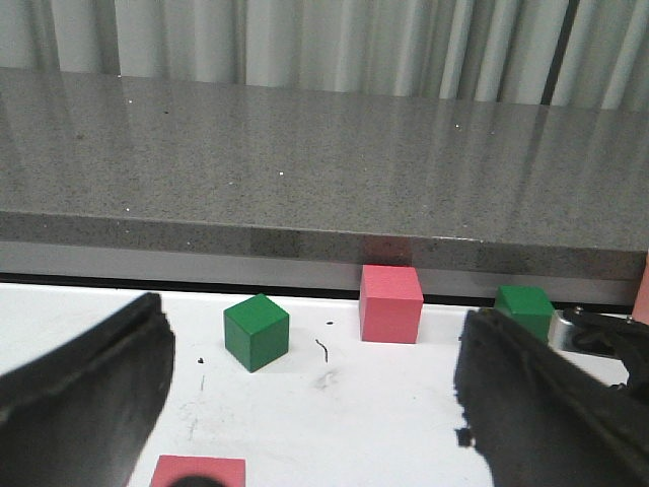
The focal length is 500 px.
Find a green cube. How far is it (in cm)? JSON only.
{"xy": [256, 324], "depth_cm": 48.7}
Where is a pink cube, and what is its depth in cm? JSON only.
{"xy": [390, 289], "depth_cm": 53.2}
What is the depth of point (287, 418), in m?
0.453
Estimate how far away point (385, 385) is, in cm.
49.5
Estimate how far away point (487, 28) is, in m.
1.102
